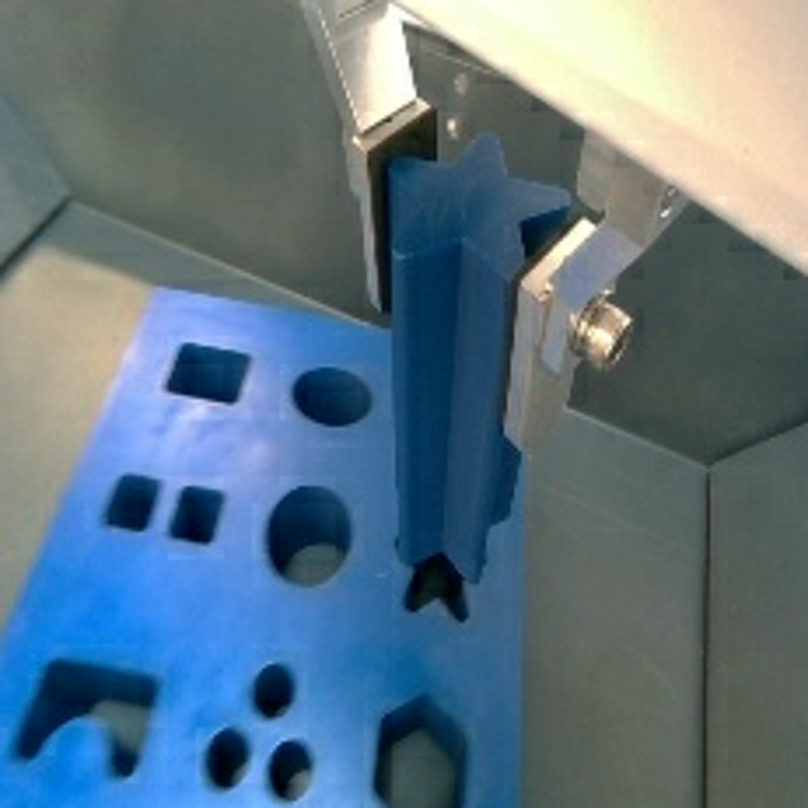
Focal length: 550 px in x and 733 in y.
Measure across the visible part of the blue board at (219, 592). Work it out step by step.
Physical span ≈ 22.8 cm
Edges: (31, 587), (520, 600)
Apparent span = sqrt((520 - 31)^2 + (600 - 587)^2) = 489 px
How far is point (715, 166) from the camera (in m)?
0.074
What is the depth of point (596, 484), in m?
0.363
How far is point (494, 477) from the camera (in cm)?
14.6
